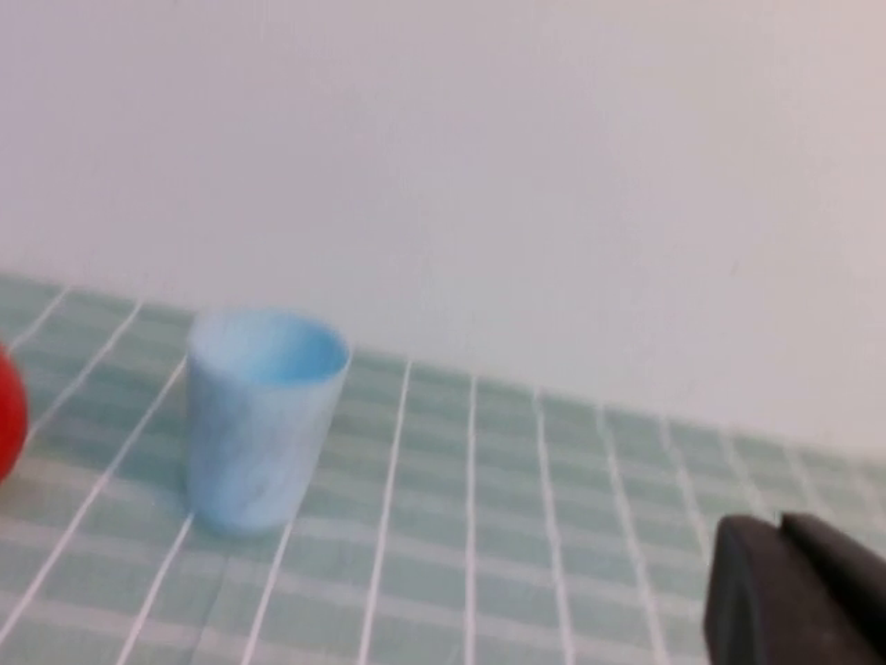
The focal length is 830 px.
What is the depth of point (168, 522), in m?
0.396
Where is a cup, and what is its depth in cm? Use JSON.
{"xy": [266, 367], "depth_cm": 40.6}
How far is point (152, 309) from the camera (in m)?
0.564
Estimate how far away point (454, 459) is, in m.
0.494
